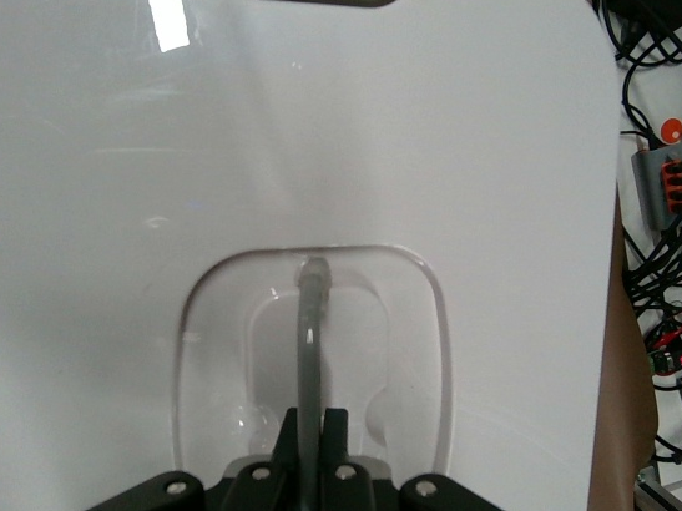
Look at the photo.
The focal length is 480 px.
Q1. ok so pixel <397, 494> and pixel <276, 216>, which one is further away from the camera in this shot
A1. pixel <276, 216>

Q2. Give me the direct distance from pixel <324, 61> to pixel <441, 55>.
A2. 4.1 cm

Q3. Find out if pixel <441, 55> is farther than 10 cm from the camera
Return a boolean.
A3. true

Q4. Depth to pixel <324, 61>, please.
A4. 15.6 cm

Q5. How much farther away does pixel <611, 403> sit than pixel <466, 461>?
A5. 40.1 cm

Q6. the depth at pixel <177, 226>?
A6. 15.8 cm

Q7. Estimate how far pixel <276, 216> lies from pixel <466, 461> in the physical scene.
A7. 12.0 cm

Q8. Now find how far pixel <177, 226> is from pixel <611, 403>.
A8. 60.9 cm

